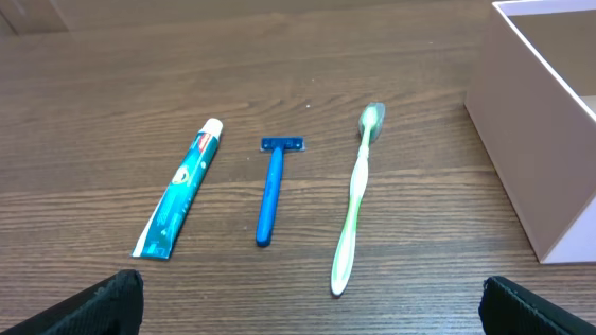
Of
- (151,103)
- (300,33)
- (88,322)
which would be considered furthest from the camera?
(300,33)

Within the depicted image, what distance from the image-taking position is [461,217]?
0.257 metres

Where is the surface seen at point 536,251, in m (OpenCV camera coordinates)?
(0.166, 0.059, 0.230)

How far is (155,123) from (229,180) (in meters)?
0.136

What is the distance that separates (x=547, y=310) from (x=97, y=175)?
0.367 meters

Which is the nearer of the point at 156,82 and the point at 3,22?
the point at 156,82

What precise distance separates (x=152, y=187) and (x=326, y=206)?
0.161m

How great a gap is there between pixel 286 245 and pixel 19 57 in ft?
1.839

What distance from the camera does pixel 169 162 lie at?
340mm

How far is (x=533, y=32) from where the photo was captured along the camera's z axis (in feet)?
0.969

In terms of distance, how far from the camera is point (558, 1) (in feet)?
0.909

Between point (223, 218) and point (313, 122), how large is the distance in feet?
0.454

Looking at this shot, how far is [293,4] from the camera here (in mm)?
555

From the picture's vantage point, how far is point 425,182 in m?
0.285

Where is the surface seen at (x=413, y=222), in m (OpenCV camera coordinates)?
(0.088, 0.042, 0.260)

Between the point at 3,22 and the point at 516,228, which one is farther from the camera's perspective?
the point at 3,22

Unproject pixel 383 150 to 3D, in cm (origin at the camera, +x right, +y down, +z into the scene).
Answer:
(8.0, -1.6, 31.7)

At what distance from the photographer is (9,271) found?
0.274 metres

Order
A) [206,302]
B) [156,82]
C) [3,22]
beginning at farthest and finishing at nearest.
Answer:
[3,22], [156,82], [206,302]

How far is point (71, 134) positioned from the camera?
0.392 meters

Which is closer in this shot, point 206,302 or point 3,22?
point 206,302

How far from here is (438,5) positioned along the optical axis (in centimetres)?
52.2

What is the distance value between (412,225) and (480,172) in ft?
0.277
